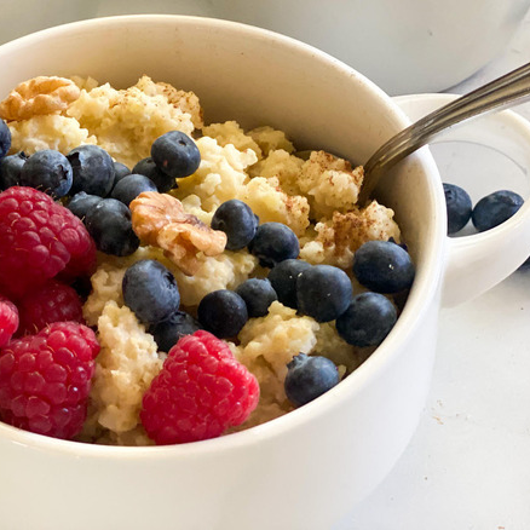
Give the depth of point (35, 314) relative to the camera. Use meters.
0.308 meters
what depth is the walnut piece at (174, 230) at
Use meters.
0.313 meters
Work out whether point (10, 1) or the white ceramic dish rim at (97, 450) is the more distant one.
point (10, 1)
